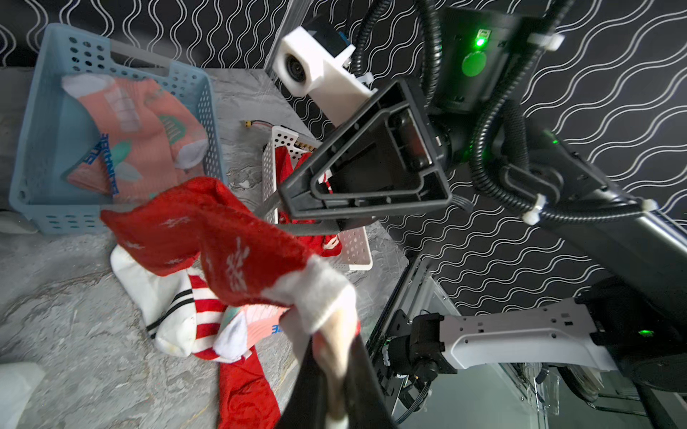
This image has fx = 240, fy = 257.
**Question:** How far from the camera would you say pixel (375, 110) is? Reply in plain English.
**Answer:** The range from the camera to pixel (375, 110) is 14.2 cm.

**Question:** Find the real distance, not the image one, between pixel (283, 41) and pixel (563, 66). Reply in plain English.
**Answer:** The Euclidean distance from pixel (283, 41) to pixel (563, 66) measures 52.1 cm.

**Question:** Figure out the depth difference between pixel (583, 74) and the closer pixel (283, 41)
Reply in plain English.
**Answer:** Pixel (583, 74) is farther from the camera than pixel (283, 41) by 26.5 cm.

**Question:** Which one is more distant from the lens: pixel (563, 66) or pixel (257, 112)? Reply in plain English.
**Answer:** Comparing pixel (257, 112) and pixel (563, 66), the more distant object is pixel (257, 112).

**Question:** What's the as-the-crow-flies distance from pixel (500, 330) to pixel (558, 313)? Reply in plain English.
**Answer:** The straight-line distance between pixel (500, 330) and pixel (558, 313) is 7.2 cm.

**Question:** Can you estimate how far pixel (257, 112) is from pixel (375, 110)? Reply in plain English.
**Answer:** Pixel (257, 112) lies at a distance from pixel (375, 110) of about 57.1 cm.

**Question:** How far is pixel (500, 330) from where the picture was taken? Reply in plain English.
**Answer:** The estimated depth of pixel (500, 330) from the camera is 33.9 cm.

